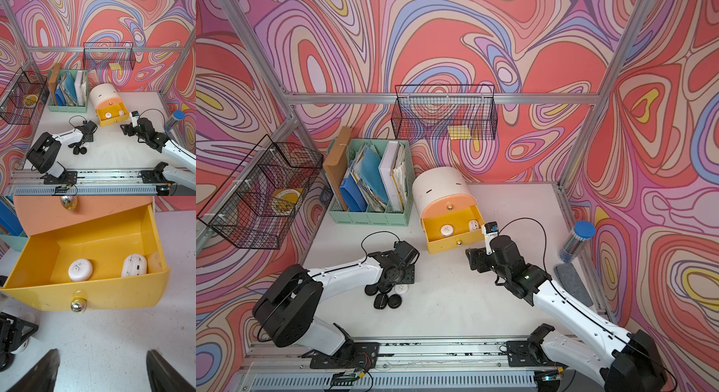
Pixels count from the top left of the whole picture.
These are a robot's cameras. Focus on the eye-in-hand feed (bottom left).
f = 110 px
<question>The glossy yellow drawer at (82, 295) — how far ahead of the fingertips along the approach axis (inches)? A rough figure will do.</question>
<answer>3in</answer>
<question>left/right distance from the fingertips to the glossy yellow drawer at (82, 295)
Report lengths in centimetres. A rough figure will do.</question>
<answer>left 3cm</answer>
